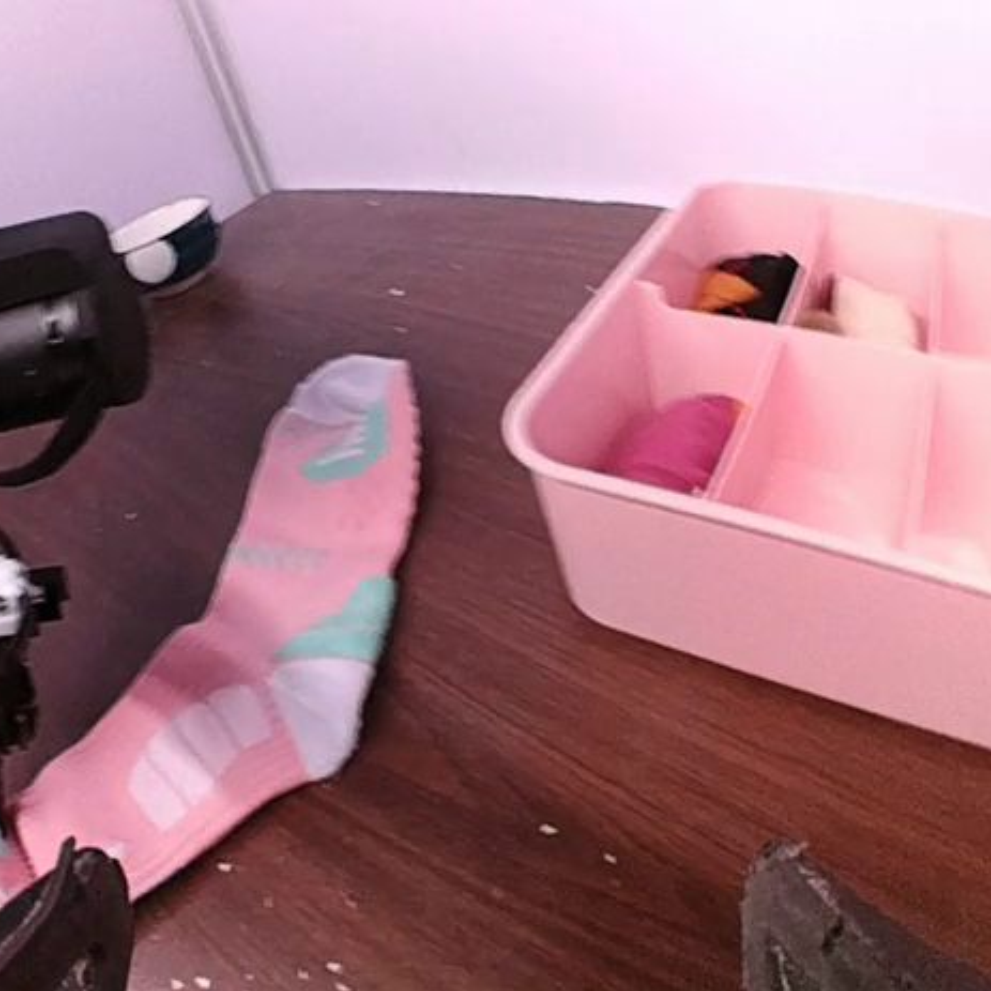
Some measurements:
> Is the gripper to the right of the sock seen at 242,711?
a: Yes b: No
a
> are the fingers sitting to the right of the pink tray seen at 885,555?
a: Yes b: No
b
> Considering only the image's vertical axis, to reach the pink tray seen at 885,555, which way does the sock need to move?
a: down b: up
b
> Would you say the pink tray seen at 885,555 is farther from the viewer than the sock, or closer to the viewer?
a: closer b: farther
a
